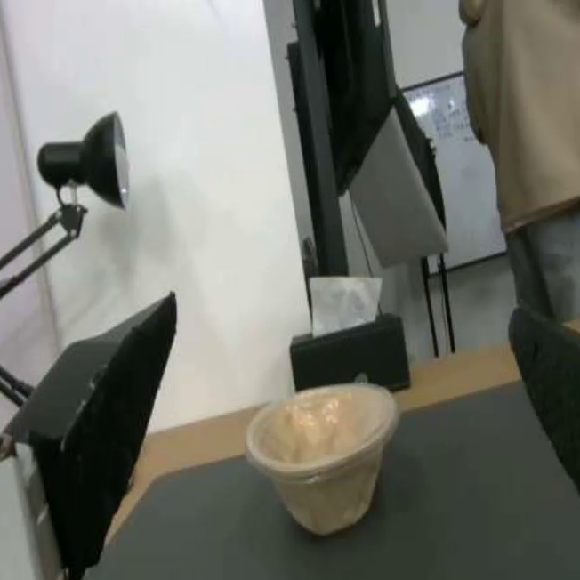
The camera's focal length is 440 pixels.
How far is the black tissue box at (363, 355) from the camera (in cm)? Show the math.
Physical span ≈ 19.3 cm
Edge pixels: (292, 365), (406, 350)
Apparent span = √((406 - 292)² + (365 - 350)²) = 115 px
Distance = focal length × physical span / apparent span = 440 × 19.3 / 115 = 73.8 cm
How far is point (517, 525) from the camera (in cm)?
36.2
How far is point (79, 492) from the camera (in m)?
0.09
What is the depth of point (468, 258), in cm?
292.7
